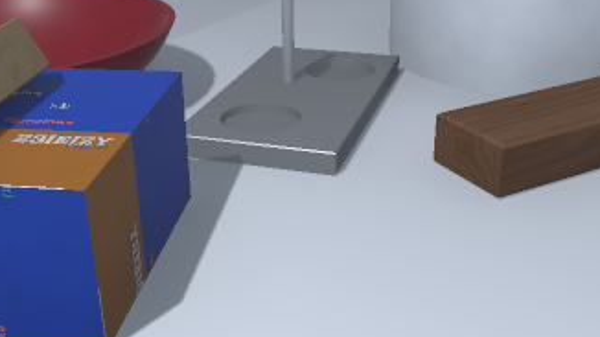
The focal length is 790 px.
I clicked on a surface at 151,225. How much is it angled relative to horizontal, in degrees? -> Roughly 90 degrees.
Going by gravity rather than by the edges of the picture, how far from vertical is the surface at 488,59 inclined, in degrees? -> Roughly 2 degrees.
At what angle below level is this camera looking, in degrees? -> Roughly 25 degrees.
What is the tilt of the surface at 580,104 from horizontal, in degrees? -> Roughly 0 degrees.
